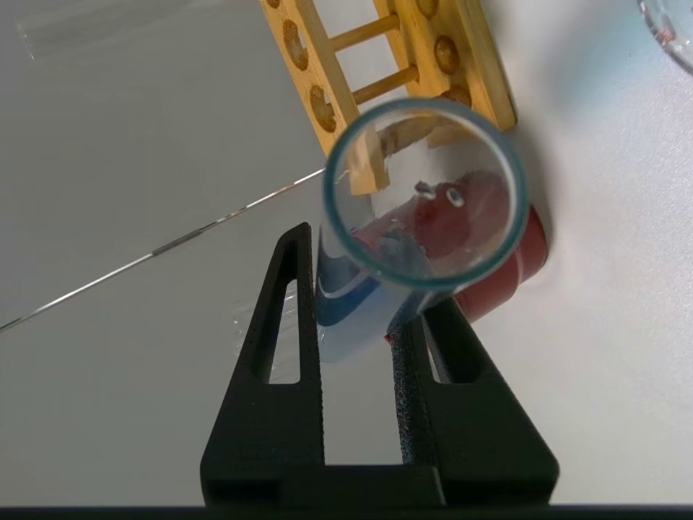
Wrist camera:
Out of the point at (559, 276) and the point at (78, 479), which is closer in?
Answer: The point at (559, 276)
Could you check if the point at (353, 38) is closer to the camera than 0.4 meters? Return a boolean.
Answer: True
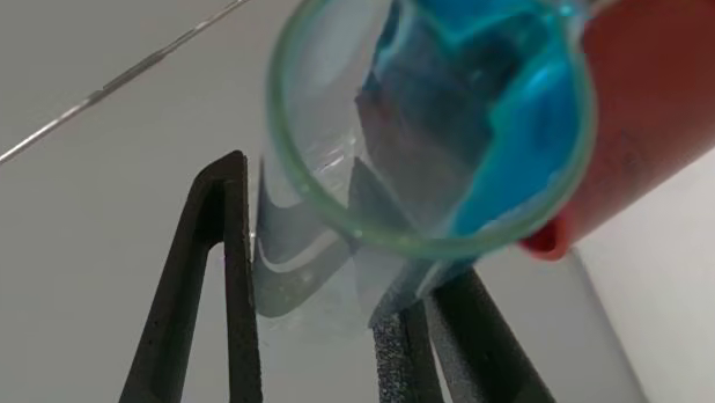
Out of the point at (612, 322) and the point at (651, 226), which is closer in?
Answer: The point at (651, 226)
Could you check if the point at (248, 85) is closer to the camera than 0.2 meters? Return a boolean.
Answer: False
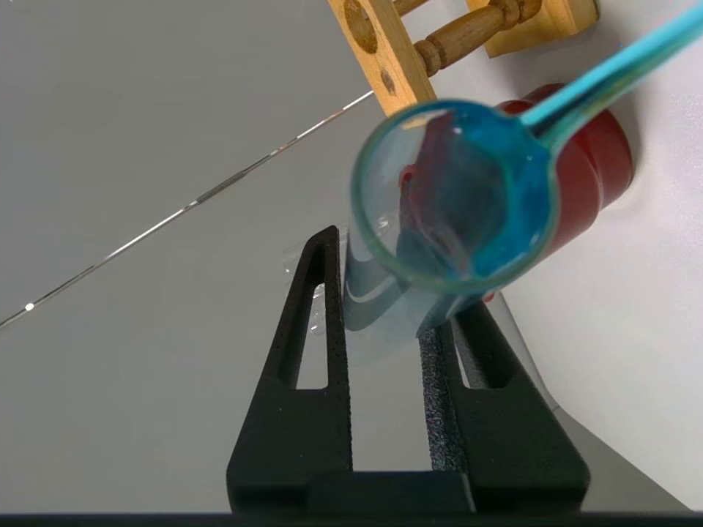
Out of the point at (696, 497) and the point at (610, 33), which is closer in?
Answer: The point at (610, 33)
Could you check if the point at (641, 312) is closer to the camera than 0.5 meters? Return a boolean.
Answer: True
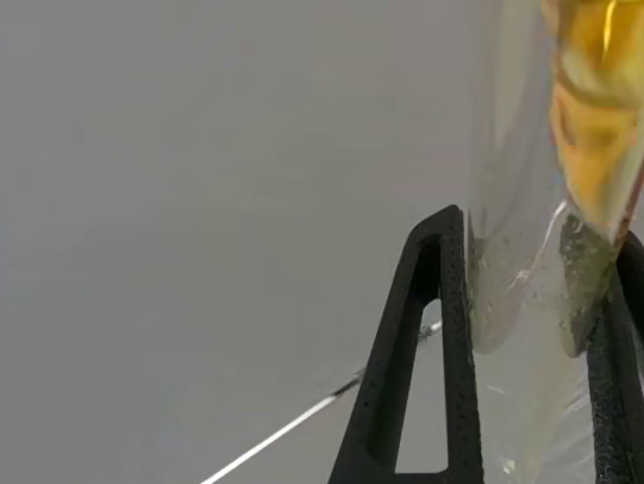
Could you check if the point at (256, 385) is closer to the camera than 0.94 meters? Return a boolean.
Answer: True
